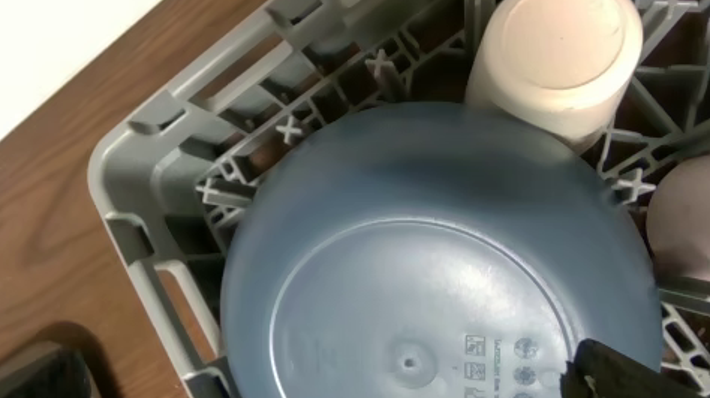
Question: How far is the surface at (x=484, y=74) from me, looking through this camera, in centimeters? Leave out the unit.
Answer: 20.3

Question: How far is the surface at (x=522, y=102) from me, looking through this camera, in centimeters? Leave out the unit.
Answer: 19.5

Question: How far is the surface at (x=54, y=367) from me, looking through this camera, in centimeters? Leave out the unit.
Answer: 8.0

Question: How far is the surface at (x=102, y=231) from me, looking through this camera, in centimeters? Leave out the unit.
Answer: 36.9

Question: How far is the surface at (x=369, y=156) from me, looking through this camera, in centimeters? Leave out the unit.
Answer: 19.0

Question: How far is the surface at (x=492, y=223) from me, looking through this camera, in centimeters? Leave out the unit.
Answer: 17.1

